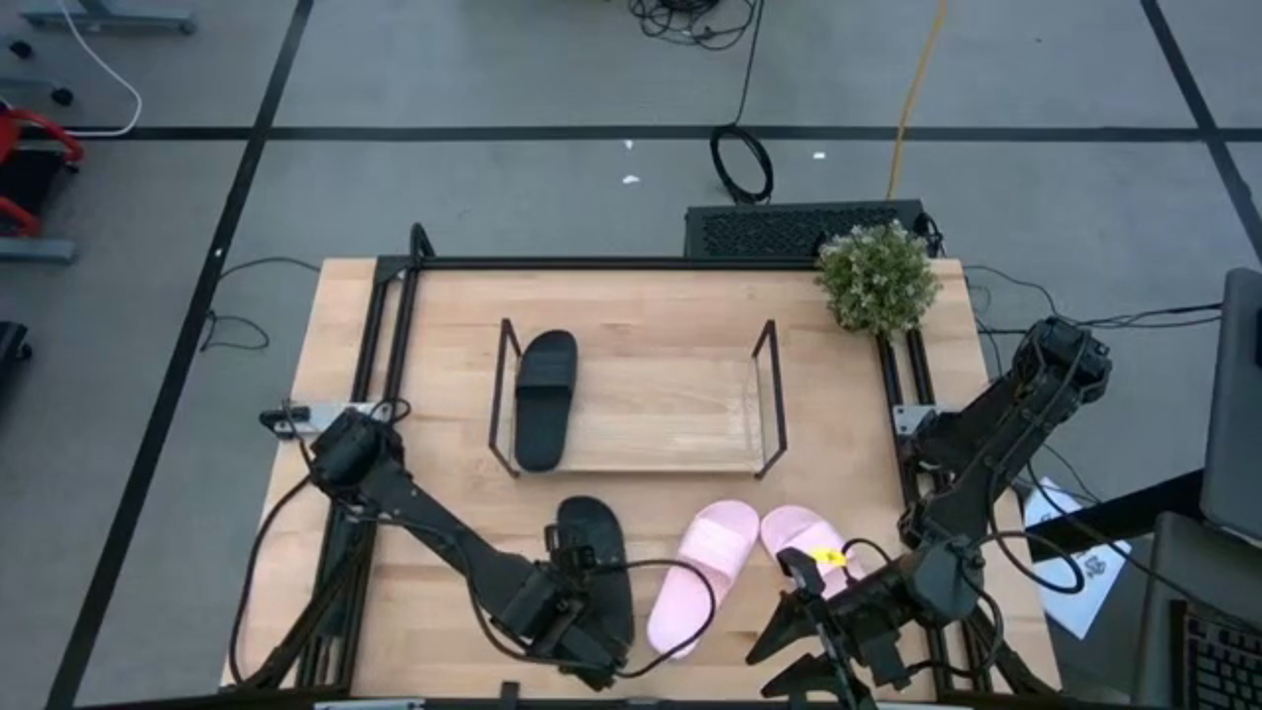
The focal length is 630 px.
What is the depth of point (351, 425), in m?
0.693
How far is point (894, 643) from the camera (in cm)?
54.3
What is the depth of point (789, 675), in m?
0.616
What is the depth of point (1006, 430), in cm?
64.1
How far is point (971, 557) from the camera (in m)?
0.562
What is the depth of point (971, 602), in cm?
54.2
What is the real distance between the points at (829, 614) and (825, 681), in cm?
6.4
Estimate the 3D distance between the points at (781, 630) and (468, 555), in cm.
31.5
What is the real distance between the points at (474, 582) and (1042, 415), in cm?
59.2
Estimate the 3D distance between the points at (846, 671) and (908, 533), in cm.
14.6
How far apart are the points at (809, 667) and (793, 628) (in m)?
0.059
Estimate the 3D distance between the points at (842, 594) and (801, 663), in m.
0.082
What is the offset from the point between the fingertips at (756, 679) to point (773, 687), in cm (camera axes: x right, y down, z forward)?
1.8, 0.9, 0.3
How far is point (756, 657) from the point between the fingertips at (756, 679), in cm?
2.4
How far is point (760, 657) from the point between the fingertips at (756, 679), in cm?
2.4
